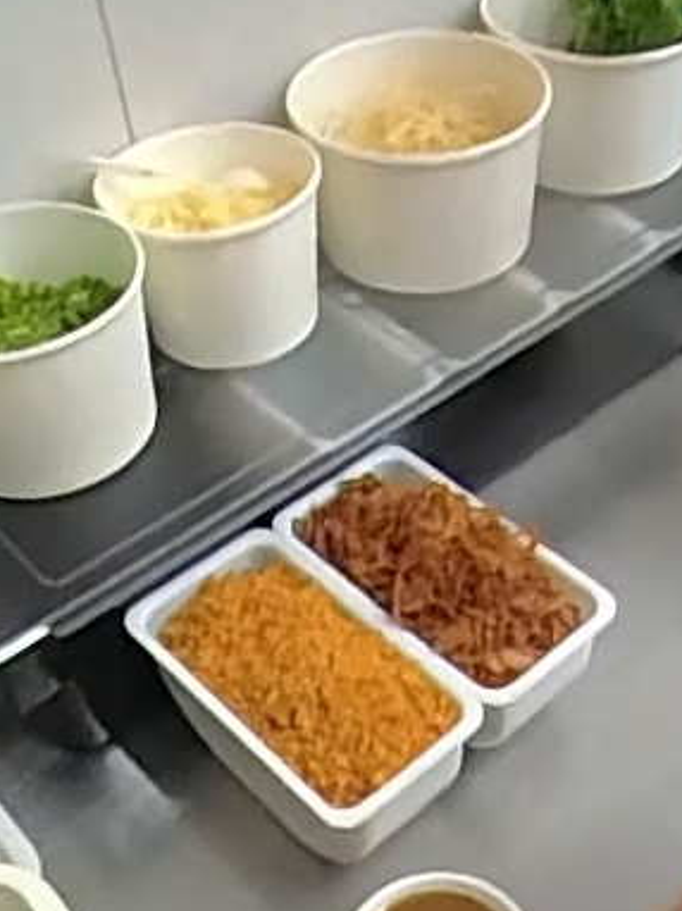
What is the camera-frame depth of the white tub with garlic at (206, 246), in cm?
61.2
